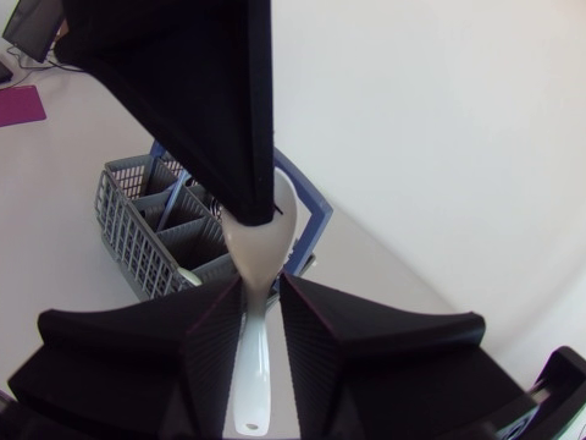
(1) Judging from the image, how far is the white spoon near (256, 259) from the surface at (419, 121)?
A. 129 cm B. 64 cm
Solution: B. 64 cm
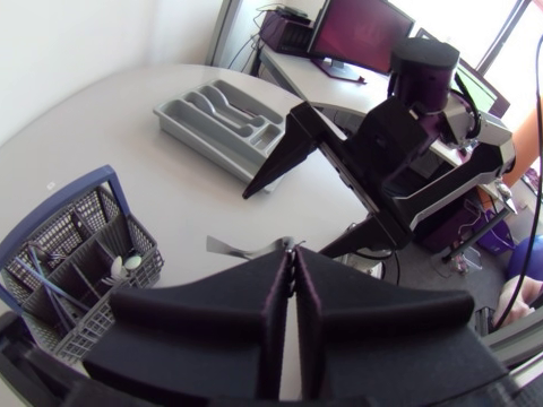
(2) Judging from the image, how far is the surface at (360, 226) from the surface at (85, 195)?
A. 37 cm B. 22 cm
Solution: A. 37 cm
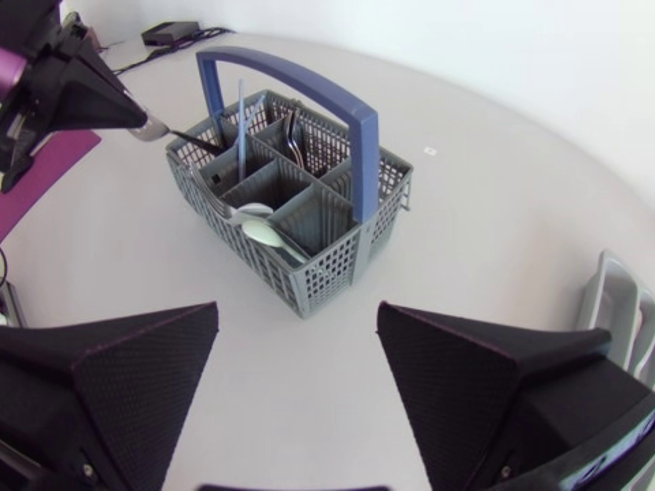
(3) Judging from the image, how far is the basket near (328, 266) from the surface at (288, 222)?
A. 2 cm B. 3 cm C. 8 cm D. 5 cm
Solution: D. 5 cm
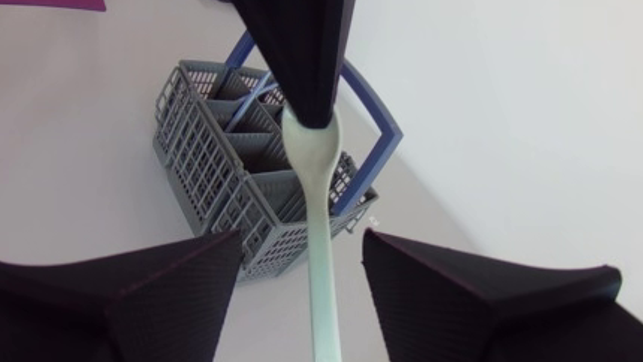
(4) Judging from the image, how far is the surface at (48, 103) from the basket near (245, 174)?
A. 29 cm B. 18 cm
Solution: A. 29 cm
